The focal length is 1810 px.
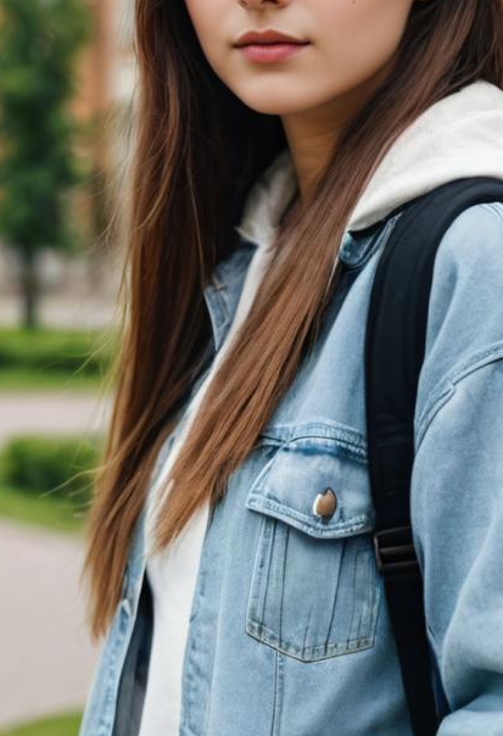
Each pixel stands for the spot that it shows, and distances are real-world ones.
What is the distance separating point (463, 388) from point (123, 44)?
1001 mm

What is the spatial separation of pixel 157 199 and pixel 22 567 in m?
9.65

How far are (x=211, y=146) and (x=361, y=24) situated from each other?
410 millimetres

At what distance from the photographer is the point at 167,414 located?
210cm

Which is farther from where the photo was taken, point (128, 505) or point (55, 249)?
point (55, 249)

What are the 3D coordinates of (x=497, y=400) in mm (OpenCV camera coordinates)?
(197, 26, 1449)

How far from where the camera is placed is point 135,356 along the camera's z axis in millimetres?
2132

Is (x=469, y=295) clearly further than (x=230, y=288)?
No

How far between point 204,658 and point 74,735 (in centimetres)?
585

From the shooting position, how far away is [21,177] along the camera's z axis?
3032 centimetres

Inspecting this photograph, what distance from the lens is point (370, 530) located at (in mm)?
1579

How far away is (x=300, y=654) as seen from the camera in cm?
158

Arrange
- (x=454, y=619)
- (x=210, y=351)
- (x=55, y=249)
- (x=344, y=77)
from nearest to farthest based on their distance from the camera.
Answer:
(x=454, y=619)
(x=344, y=77)
(x=210, y=351)
(x=55, y=249)

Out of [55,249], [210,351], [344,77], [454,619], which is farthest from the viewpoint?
[55,249]

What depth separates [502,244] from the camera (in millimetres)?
1504

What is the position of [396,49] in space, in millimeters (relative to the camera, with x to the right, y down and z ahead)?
(145, -317, 1807)

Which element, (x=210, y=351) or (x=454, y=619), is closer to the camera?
(x=454, y=619)

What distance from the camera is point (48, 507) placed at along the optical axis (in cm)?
1400

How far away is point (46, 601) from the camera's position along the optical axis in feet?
34.5

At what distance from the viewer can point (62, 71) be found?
3037 centimetres

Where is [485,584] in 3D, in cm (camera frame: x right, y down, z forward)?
(18, 17, 142)

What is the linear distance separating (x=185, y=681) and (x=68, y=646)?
7.74 metres

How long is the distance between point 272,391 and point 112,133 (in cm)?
92
